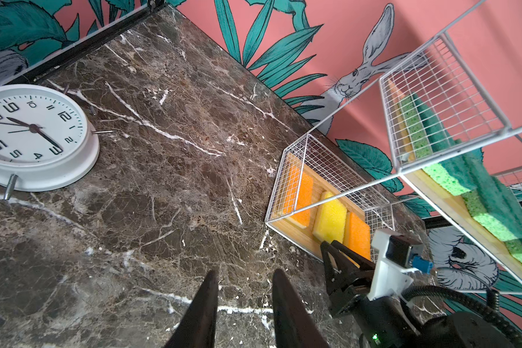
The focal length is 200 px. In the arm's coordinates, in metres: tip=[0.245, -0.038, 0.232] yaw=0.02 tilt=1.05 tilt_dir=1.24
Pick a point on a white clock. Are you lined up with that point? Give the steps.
White clock: pixel (28, 132)
Spot straight below the gripper: (155, 281)
Offset right in the picture ≈ -0.169 m
Offset up in the picture ≈ 0.140 m
Picture right, in the arm's axes = (cos(yaw), sin(yaw)) = (cos(0.02), sin(0.02)) = (1.000, 0.020)
Picture up, in the arm's axes = (-sin(yaw), cos(yaw)) = (-0.020, 1.000)
Move = offset right · picture right + offset up · picture up = -0.169 · (1.000, 0.020) + 0.140 · (-0.020, 1.000) = (-0.172, 0.137) m
Target = tip + move = (0.245, -0.038) + (-0.172, 0.137) = (0.073, 0.099) m
Length of the move = √((-0.172)² + 0.137²) = 0.220 m
Lined up (within 0.02 m)? 0.220 ≥ 0.02, so no
